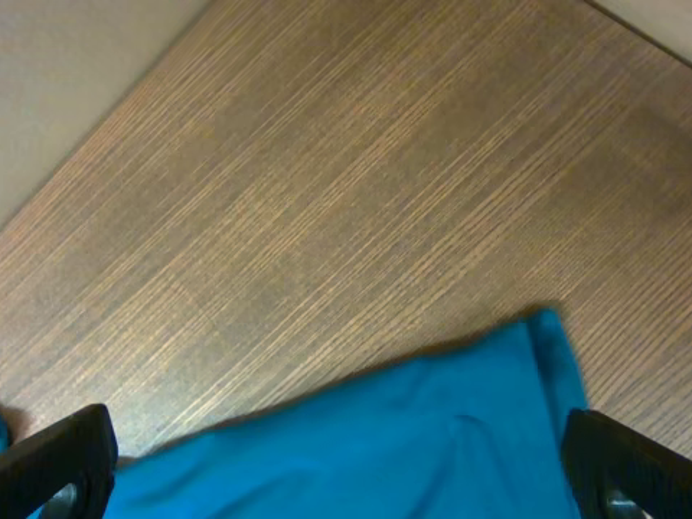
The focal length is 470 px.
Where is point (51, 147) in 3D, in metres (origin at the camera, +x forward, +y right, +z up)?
(0.350, -0.222, 0.084)

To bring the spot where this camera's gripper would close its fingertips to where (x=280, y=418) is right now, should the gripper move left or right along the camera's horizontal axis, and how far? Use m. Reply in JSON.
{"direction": "left", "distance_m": 0.041}

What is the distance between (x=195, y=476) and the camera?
0.976 ft

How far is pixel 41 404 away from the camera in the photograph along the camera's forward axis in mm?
337

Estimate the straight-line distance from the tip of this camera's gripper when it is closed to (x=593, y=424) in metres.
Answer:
0.046

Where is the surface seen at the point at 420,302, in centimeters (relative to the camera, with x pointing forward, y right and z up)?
(28.1, 4.5, -2.5)

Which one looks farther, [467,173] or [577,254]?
[467,173]

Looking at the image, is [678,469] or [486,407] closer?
[678,469]

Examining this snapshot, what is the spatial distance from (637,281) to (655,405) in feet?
0.214

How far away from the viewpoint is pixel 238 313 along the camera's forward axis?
1.016 ft

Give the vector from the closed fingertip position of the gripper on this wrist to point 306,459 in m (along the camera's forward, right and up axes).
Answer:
(0.187, -0.024, -0.086)

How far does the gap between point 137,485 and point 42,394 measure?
102mm

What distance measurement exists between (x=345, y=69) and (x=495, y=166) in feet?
0.406

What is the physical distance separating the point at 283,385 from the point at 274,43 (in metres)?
0.242

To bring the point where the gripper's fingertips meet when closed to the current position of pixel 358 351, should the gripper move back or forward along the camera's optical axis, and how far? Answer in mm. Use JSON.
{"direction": "forward", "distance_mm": 190}

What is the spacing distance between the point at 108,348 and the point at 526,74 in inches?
13.20

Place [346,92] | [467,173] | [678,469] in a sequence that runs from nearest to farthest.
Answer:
[678,469] → [467,173] → [346,92]

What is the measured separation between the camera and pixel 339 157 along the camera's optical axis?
31.1 cm

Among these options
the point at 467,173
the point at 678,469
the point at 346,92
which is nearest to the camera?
the point at 678,469

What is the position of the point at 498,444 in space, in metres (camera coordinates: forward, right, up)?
(0.256, 0.084, -0.102)

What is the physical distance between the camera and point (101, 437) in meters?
0.090

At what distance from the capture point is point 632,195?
0.858 feet

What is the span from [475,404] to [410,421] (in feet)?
0.126

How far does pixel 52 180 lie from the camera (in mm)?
369

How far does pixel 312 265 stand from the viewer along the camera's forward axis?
0.302m

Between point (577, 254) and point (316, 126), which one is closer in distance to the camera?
point (577, 254)

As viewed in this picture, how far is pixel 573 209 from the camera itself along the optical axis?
26.8 centimetres
